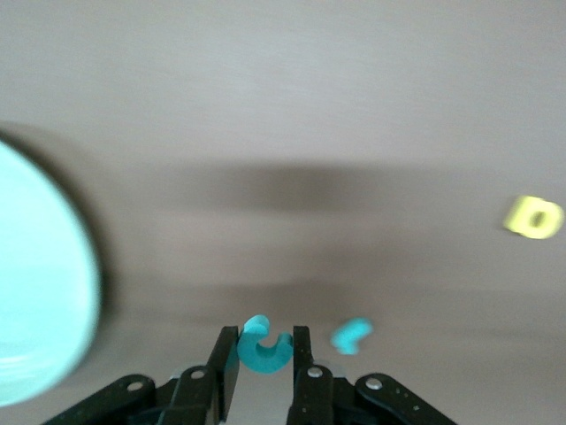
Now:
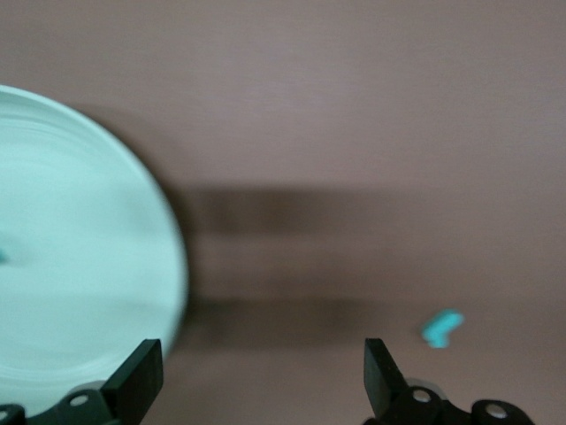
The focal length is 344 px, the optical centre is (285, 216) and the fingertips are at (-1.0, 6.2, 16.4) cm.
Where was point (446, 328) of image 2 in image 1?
[355, 336]
